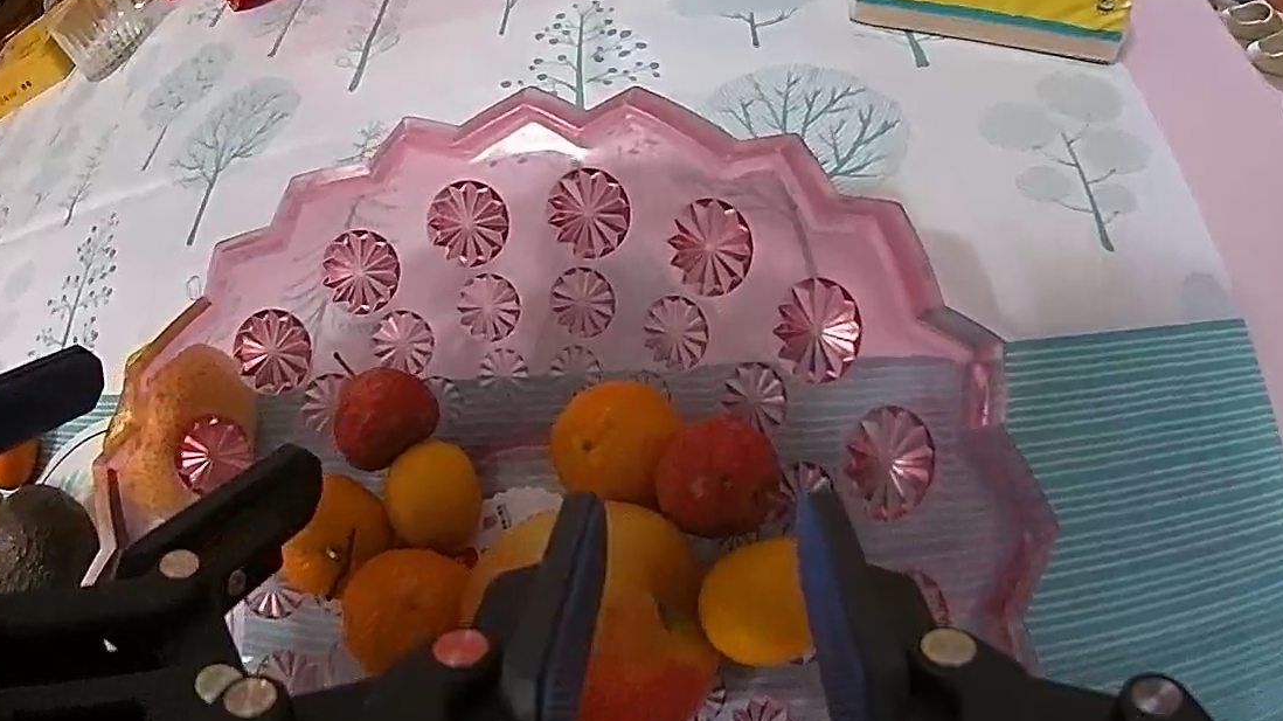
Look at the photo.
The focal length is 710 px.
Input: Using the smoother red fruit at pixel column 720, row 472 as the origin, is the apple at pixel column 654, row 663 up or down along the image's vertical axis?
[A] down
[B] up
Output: A
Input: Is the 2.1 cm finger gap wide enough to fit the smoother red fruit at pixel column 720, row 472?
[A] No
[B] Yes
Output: A
